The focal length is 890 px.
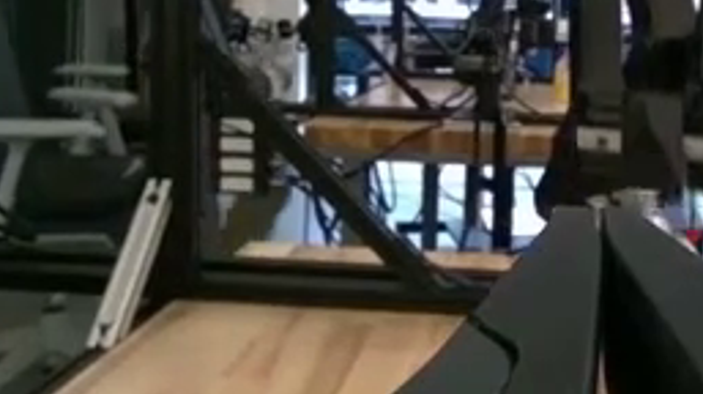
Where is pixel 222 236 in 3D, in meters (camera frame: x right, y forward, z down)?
(-0.118, 0.903, 0.036)

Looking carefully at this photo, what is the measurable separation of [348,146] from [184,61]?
1.046 metres

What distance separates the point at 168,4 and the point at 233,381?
32.1cm

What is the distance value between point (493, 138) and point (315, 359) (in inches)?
43.49

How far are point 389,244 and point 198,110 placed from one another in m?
0.200

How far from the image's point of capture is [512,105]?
178.1cm

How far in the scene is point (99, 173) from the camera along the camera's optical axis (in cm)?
236.3

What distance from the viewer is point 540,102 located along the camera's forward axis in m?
1.798

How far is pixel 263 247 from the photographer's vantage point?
37.19 inches

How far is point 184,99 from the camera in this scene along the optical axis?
2.608ft

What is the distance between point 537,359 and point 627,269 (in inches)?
0.85

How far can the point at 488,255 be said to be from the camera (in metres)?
0.897

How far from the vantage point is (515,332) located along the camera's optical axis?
73mm

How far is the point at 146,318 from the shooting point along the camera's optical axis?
2.609 feet

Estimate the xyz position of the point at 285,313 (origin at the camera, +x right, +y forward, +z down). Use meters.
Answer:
(-0.051, 0.788, 0.096)

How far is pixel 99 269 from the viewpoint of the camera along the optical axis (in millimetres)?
871

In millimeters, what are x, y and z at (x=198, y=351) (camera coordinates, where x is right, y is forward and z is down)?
(-110, 721, 114)

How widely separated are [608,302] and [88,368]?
25.59 inches
